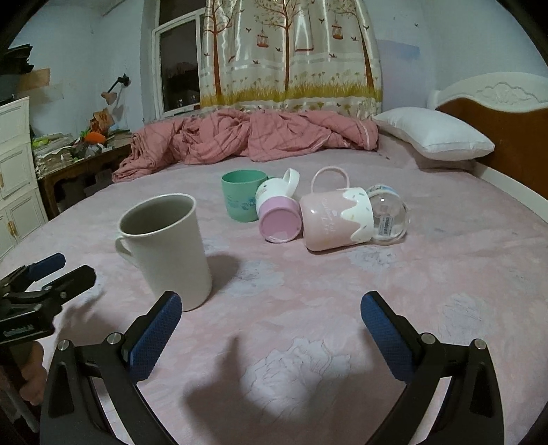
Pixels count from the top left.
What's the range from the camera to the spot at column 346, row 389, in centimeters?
11.3 cm
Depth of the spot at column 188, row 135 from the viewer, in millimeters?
1120 mm
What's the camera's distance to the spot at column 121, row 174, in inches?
39.5 in
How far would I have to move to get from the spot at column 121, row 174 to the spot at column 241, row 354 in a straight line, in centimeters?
127.9 cm
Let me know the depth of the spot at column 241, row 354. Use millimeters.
151 mm
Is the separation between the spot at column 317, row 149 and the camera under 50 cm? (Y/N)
N
